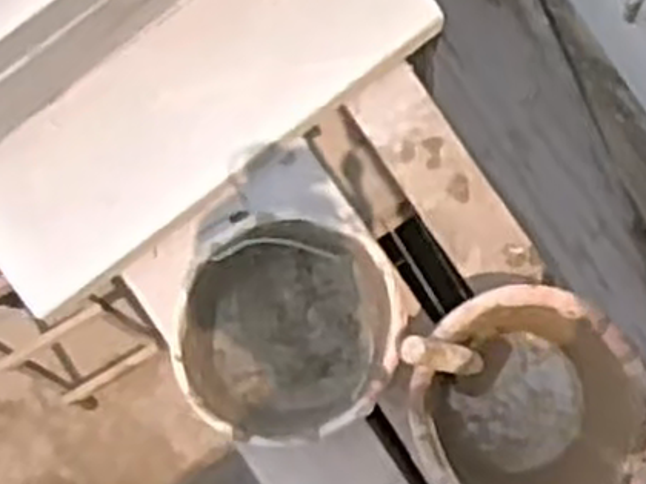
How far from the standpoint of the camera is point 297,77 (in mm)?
1364

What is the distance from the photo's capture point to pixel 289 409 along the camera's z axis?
1239mm

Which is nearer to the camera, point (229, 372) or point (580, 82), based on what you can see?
point (229, 372)

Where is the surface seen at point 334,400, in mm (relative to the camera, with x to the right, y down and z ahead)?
(13, 171, 1209)

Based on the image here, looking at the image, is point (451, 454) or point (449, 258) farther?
point (449, 258)

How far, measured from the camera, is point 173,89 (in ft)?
4.453

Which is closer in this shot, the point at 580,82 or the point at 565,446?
the point at 565,446

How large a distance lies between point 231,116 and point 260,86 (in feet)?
0.165

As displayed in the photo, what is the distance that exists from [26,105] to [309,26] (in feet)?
1.138

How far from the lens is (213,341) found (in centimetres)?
131.0

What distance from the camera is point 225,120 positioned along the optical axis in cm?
136.4

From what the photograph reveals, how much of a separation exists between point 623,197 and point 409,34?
557 millimetres

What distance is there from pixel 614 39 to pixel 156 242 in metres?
0.603

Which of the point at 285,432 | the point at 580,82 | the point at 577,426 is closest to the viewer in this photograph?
the point at 285,432

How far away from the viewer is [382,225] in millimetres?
1382

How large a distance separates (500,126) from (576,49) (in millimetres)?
985

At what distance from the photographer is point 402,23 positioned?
133.4 cm

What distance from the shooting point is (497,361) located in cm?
129.2

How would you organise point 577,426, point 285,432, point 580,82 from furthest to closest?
point 580,82 → point 577,426 → point 285,432

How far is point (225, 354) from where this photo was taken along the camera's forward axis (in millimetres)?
1327

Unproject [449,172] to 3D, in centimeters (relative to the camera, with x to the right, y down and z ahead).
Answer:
(16.1, -8.8, 142.4)

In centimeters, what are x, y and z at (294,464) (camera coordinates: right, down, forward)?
(-3.5, 27.1, 136.4)

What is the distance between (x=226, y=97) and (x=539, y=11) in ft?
1.542
